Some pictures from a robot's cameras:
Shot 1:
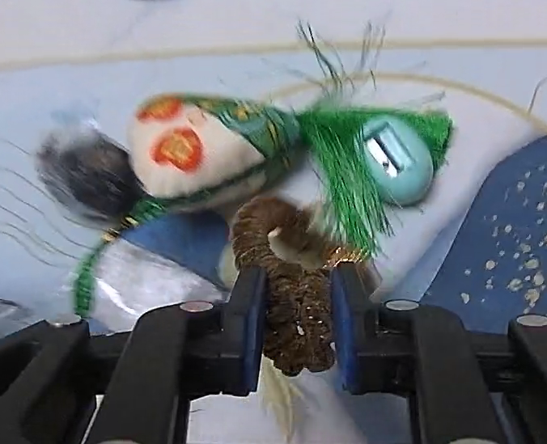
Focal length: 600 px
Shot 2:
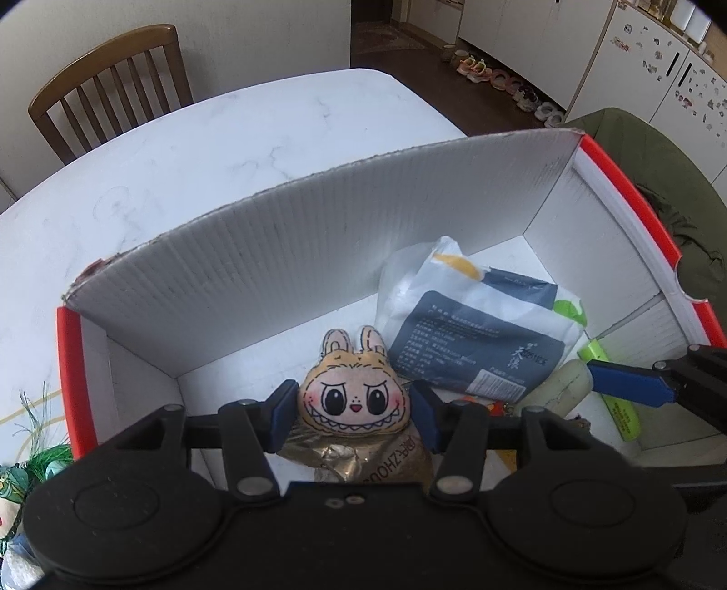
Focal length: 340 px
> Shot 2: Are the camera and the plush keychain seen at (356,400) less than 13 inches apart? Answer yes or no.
yes
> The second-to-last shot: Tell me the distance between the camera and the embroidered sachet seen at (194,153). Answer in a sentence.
The camera sees the embroidered sachet seen at (194,153) at a depth of 9.8 inches.
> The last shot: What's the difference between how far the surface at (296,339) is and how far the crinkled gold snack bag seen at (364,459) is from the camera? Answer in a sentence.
Compared with the crinkled gold snack bag seen at (364,459), the surface at (296,339) is farther from the lens by 2.7 inches.
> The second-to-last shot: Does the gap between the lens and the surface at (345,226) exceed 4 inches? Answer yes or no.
yes
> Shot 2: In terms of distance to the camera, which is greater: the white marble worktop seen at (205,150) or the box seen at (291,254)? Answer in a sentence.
Comparing the box seen at (291,254) and the white marble worktop seen at (205,150), the more distant object is the white marble worktop.
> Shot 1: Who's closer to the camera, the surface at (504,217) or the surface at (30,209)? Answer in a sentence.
Between the surface at (504,217) and the surface at (30,209), the one more in the foreground is the surface at (504,217).
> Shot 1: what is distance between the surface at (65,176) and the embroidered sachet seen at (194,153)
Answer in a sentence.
A straight line from the surface at (65,176) to the embroidered sachet seen at (194,153) would be 2.7 inches long.
